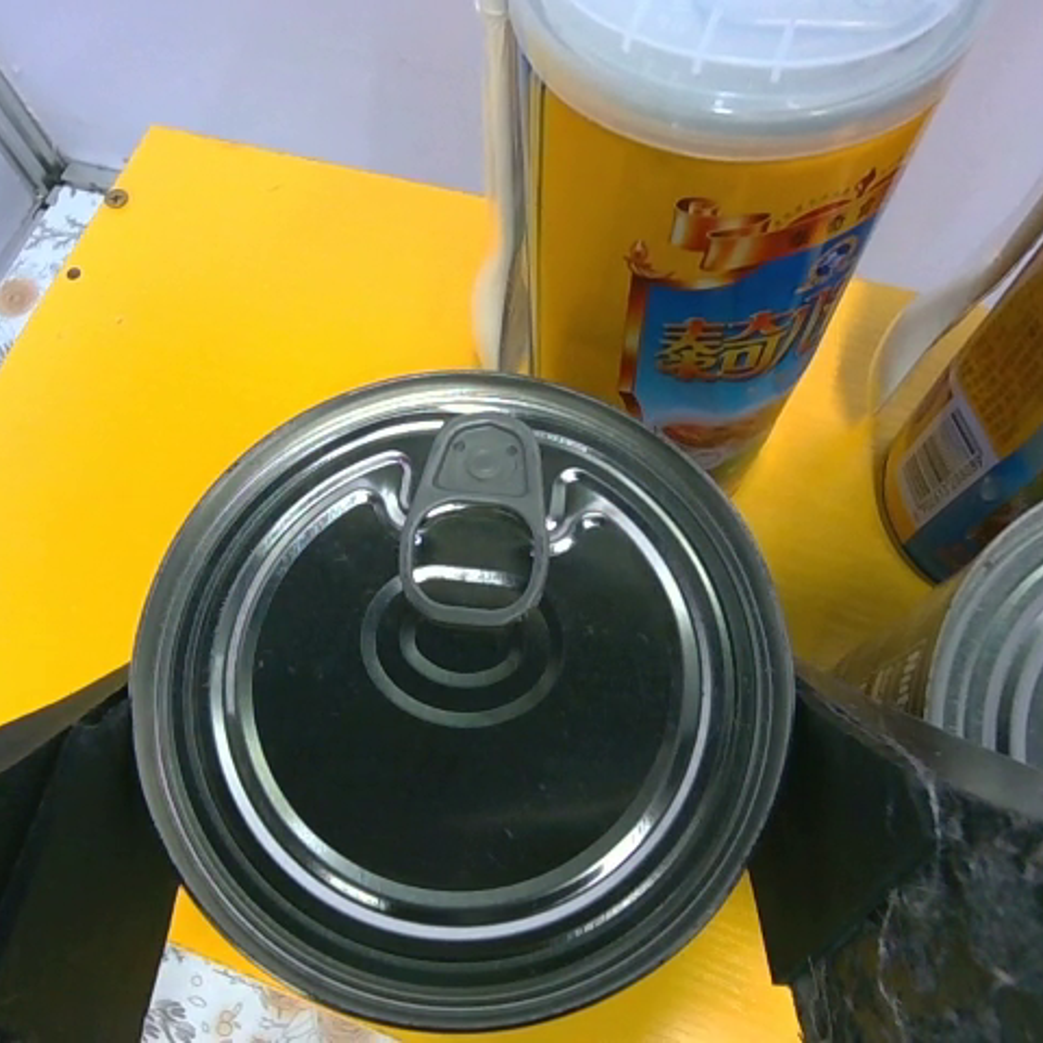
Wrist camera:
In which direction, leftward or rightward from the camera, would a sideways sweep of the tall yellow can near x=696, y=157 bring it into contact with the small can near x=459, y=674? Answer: Leftward
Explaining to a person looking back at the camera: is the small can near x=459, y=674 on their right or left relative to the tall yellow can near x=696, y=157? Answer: Right
